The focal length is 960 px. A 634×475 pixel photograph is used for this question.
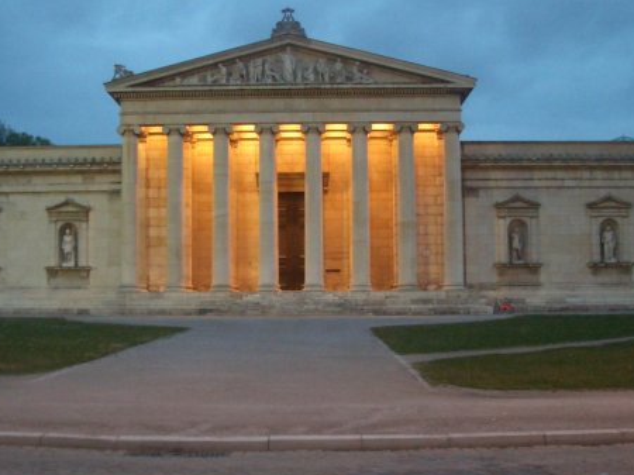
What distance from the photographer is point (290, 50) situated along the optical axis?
5799 centimetres

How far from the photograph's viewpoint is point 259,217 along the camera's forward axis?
2280 inches

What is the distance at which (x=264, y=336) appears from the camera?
35698 millimetres

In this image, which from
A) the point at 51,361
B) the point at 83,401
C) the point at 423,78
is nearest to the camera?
the point at 83,401

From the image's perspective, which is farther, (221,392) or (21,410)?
(221,392)

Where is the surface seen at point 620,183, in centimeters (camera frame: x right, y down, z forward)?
(1950, -344, 6269)

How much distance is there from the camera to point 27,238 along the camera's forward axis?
62150 mm

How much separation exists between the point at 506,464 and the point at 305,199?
1863 inches

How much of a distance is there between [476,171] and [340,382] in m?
43.1

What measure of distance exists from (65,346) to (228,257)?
92.1 ft

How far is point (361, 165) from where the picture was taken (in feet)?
190

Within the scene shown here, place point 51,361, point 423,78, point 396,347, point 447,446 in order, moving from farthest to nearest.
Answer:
point 423,78, point 396,347, point 51,361, point 447,446

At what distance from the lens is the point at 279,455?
1300 cm

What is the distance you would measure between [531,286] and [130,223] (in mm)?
25595

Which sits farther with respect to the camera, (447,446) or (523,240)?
(523,240)

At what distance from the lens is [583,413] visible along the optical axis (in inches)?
612

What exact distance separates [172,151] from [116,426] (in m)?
44.5

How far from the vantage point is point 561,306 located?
59.8 metres

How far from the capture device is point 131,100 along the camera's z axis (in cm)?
5793

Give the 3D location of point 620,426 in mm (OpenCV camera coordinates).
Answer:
(4467, 2781, 14363)

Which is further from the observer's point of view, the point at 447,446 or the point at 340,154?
the point at 340,154

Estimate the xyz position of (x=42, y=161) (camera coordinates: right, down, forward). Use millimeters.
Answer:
(-17986, -4999, 62319)

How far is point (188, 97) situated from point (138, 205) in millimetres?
7167
